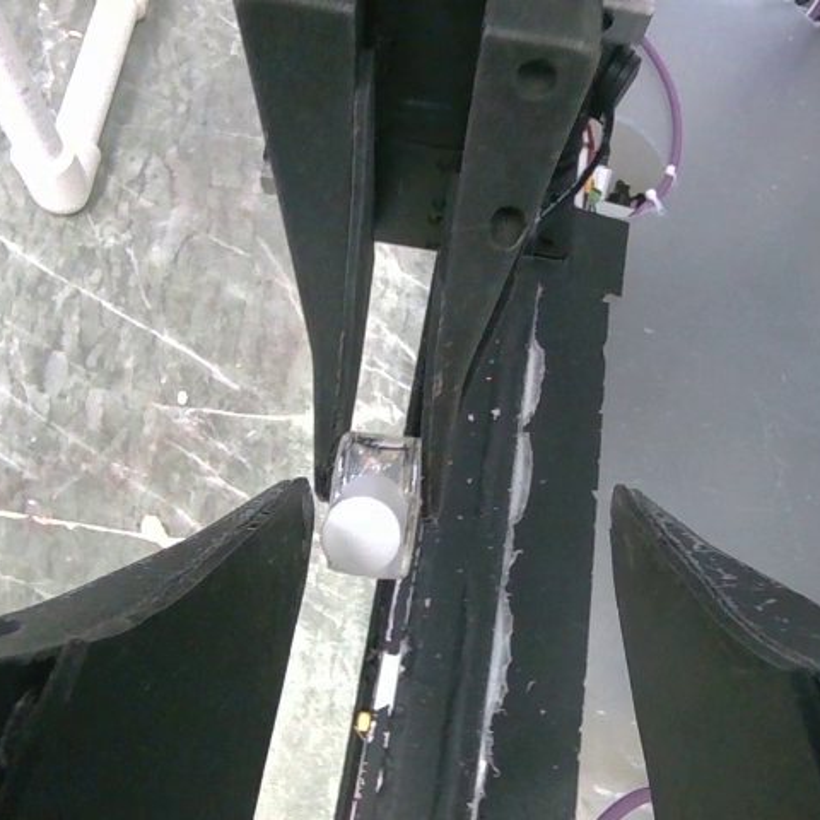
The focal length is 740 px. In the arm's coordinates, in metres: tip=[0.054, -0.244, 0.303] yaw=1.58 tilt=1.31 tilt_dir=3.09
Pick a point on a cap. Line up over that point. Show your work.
Cap: pixel (366, 530)
Where the gripper would land: (373, 654)
Gap right in the picture ≈ -0.018 m
Gap up in the picture ≈ -0.003 m
Picture right, in the arm's axes = (cos(yaw), sin(yaw)) = (cos(1.58), sin(1.58)) = (-0.009, 1.000)
Picture up, in the arm's axes = (-sin(yaw), cos(yaw)) = (-1.000, -0.009)
Move = gap right · picture right + gap up · picture up = -0.018 · (-0.009, 1.000) + (-0.003) · (-1.000, -0.009) = (0.003, -0.018) m
Target = tip + move = (0.054, -0.244) + (0.003, -0.018) = (0.057, -0.262) m
Length of the move = √(0.003² + (-0.018)²) = 0.018 m
Already lined up (within 0.02 m)? 0.018 < 0.02, so yes
